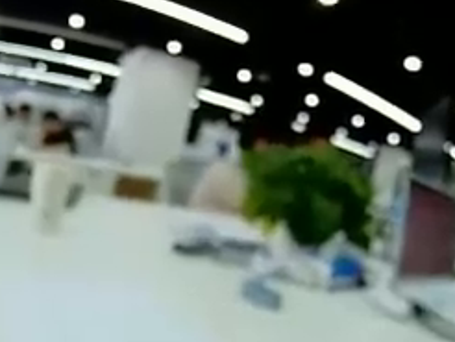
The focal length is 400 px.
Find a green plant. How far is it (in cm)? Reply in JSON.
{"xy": [313, 191], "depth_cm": 77.9}
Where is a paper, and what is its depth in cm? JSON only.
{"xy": [104, 341], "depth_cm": 36.7}
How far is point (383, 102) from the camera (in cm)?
532.9
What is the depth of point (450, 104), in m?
1.901
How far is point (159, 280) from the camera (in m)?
0.598
